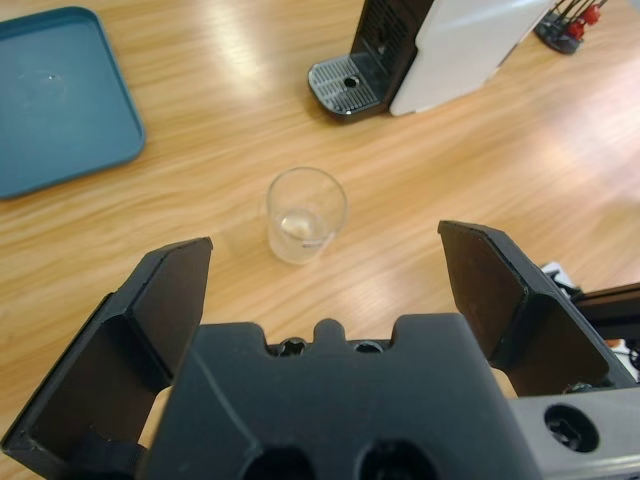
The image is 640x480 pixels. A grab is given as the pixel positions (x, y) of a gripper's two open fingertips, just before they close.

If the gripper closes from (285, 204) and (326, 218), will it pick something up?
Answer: No

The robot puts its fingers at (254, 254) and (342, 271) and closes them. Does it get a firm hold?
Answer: No

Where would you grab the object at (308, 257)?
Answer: [[261, 197], [349, 226]]

